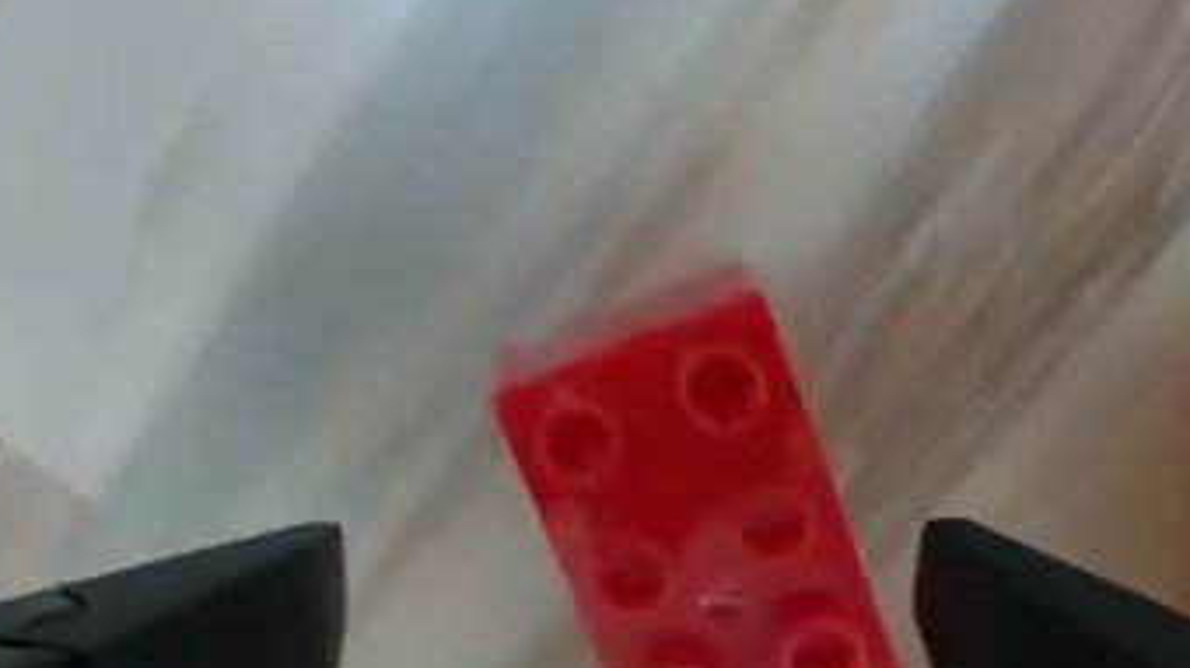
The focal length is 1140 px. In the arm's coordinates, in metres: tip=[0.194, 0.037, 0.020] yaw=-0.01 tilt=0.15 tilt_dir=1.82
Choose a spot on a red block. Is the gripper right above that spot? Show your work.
Red block: at (663, 438)
Spot straight below the gripper: (630, 540)
Error right in the picture ≈ 0.003 m
Error up in the picture ≈ 0.011 m
Picture right, in the arm's axes = (cos(yaw), sin(yaw)) = (cos(-0.01), sin(-0.01)) = (1.000, -0.010)
Picture up, in the arm's axes = (-sin(yaw), cos(yaw)) = (0.010, 1.000)
Move = error right · picture right + error up · picture up = 0.003 · (1.000, -0.010) + 0.011 · (0.010, 1.000) = (0.003, 0.011) m
Target = tip + move = (0.194, 0.037) + (0.003, 0.011) = (0.197, 0.048) m
Distance to move = √(0.003² + 0.011²) = 0.011 m
Lined up (within 0.02 m)? 0.011 < 0.02, so yes
